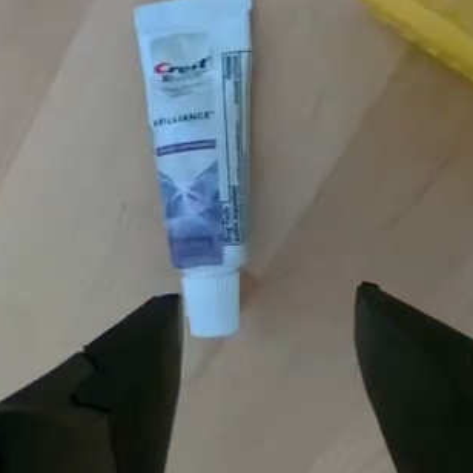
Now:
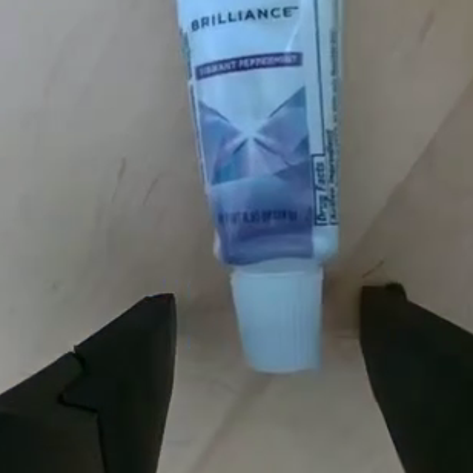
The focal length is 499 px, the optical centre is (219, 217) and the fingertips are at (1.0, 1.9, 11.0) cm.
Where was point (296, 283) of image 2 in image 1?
[219, 280]
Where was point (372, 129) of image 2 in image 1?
[281, 180]
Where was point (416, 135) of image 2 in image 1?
[310, 183]
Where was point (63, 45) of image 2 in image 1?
[89, 132]
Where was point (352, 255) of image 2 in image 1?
[271, 262]
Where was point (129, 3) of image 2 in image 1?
[125, 107]
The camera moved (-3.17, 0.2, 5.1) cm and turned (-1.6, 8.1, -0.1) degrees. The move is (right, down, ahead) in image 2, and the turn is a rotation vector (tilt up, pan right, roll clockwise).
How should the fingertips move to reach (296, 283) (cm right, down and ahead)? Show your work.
Match in image 1: (219, 280)
Lens distortion: small
Corrected for the turn = (219, 280) rotated by (1.6, -8.1, 0.1) degrees = (148, 266)
Shift in x = 148 - 296 = -148 px
Pixels from centre = 148 - 219 = -71 px
Depth = (focal length × move right - pixels from centre × move ahead) / shift = (499 × (-3.17) - (-71) × 5.1) / (-148) = (-1581.83 - (-362.1)) / (-148) = -1219.73 / (-148) = 8.2 cm
Right of the camera = (x - centre x) × depth / focal length = (296 - 219) × 8.2 / 499 = 1.3 cm
Down from the camera = (y - centre y) × depth / focal length = (283 - 217) × 8.2 / 499 = 1.1 cm
From the fingertips = (right, down, depth) - fingertips = (1.3, 1.1, 8.2) - (1.0, 1.9, 11.0) = (0.3, -0.8, -2.8) cm
Between the fingers? maybe
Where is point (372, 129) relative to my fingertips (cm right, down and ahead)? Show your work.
Match in image 1: (281, 180)
Lens distortion: small
Corrected for the turn = (281, 180) rotated by (1.6, -8.1, 0.1) degrees = (210, 166)
Shift in x = 210 - 372 = -162 px
Pixels from centre = 210 - 219 = -9 px
Depth = (focal length × move right - pixels from centre × move ahead) / shift = (499 × (-3.17) - (-9) × 5.1) / (-162) = (-1581.83 - (-45.9)) / (-162) = -1535.93 / (-162) = 9.5 cm
Right of the camera = (x - centre x) × depth / focal length = (372 - 219) × 9.5 / 499 = 2.9 cm
Down from the camera = (y - centre y) × depth / focal length = (129 - 217) × 9.5 / 499 = -1.7 cm
From the fingertips = (right, down, depth) - fingertips = (2.9, -1.7, 9.5) - (1.0, 1.9, 11.0) = (1.9, -3.6, -1.5) cm
Between the fingers? no
